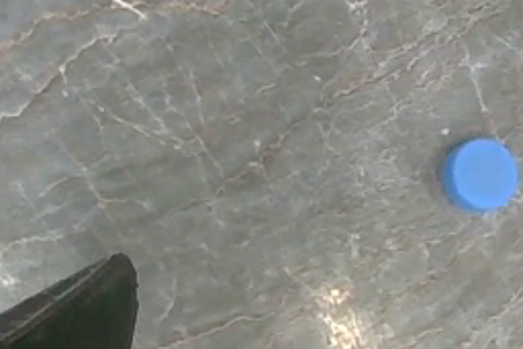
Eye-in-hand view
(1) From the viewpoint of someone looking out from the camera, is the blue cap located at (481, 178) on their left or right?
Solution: right
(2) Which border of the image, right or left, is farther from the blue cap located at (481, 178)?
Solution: left
